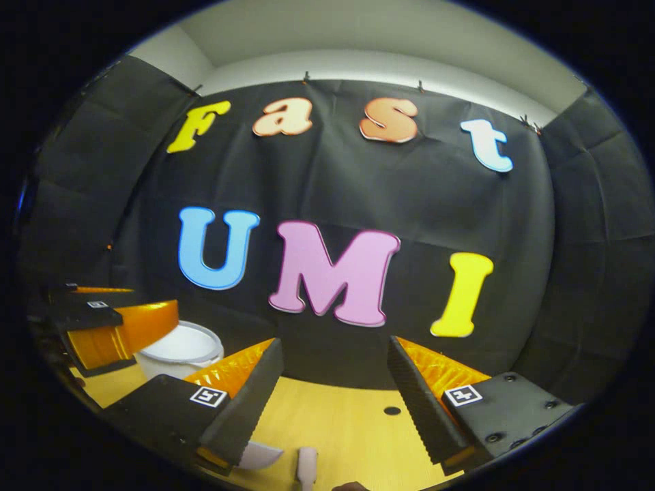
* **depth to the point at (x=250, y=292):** 43.6 centimetres
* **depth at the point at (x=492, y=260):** 38.8 centimetres
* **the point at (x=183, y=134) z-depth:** 49.7 centimetres
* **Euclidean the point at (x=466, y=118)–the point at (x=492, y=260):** 45.2 centimetres
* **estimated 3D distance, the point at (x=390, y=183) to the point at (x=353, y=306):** 29.5 centimetres
